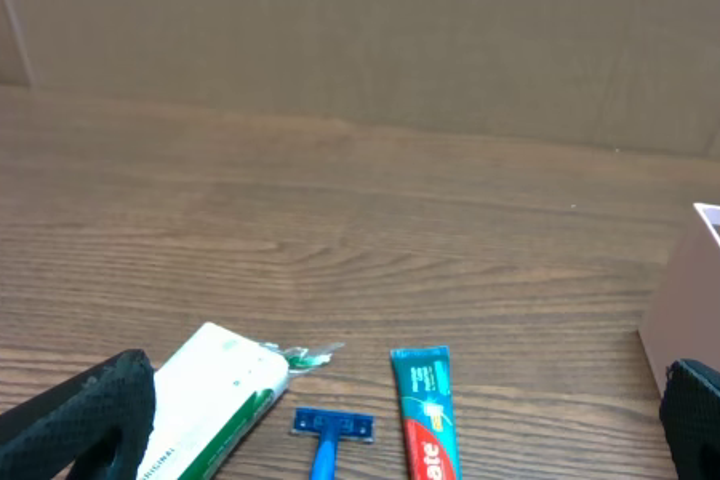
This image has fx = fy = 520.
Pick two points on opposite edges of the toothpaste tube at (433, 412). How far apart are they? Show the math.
Physical span: about 2.7 cm
Edge pixels: (401, 416), (454, 411)
Apparent span = sqrt((454 - 401)^2 + (416 - 411)^2) = 53 px
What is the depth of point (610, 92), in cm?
59.2
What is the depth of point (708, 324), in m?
0.267
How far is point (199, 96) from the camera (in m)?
0.599
